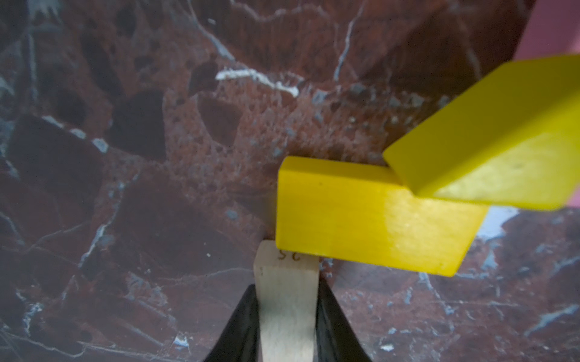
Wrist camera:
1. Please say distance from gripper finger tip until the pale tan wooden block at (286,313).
1.0 cm
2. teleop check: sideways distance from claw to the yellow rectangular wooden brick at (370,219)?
2.5 cm right
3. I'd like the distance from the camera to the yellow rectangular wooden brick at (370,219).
6.2 cm
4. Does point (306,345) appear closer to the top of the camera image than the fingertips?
no
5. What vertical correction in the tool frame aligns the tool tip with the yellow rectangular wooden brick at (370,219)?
5.0 cm up
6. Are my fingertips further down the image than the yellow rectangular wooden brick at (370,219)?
yes
